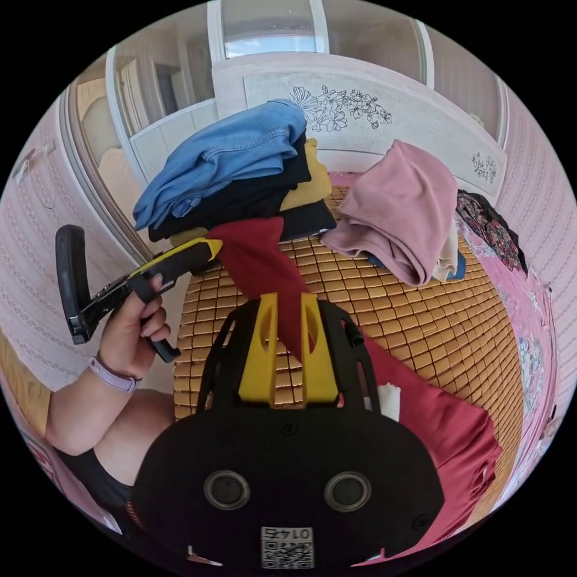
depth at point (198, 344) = 24.0 centimeters.
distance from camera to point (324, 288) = 28.4 centimeters.
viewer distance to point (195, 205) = 18.6 centimeters.
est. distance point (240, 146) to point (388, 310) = 30.2 centimeters.
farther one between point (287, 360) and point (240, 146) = Point (287, 360).
